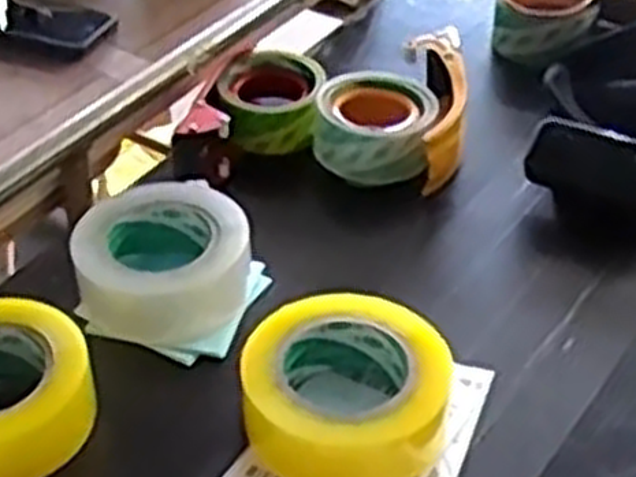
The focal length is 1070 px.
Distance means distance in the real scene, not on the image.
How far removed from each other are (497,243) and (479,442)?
17.7 cm

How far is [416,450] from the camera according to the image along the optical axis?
0.62 meters

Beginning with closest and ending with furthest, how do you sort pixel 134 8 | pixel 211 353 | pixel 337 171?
1. pixel 211 353
2. pixel 337 171
3. pixel 134 8

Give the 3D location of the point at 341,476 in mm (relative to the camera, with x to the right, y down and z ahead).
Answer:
(12, 131, 598)

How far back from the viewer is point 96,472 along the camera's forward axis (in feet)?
2.00

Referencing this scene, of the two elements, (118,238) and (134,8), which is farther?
(134,8)

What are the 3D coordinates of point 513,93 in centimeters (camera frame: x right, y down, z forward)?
(15.8, -11.9, 92.1)

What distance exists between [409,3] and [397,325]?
0.41 meters

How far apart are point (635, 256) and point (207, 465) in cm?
33.3

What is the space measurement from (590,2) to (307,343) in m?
0.41

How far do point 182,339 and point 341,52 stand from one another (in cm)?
38.1

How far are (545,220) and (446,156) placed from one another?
8.2cm

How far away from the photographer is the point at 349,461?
59.6 cm

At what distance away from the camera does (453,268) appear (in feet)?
2.48

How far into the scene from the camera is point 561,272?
0.75m

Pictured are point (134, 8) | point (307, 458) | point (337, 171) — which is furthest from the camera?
point (134, 8)

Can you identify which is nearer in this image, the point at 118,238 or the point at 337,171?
the point at 118,238

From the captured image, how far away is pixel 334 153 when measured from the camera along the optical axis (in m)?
0.79

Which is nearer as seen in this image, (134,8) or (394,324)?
(394,324)

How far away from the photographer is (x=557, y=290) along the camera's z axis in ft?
2.42

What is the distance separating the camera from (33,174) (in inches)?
26.98

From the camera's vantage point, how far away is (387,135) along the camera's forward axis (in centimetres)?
77.8

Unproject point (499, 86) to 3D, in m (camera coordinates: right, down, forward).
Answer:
(0.147, -0.125, 0.921)
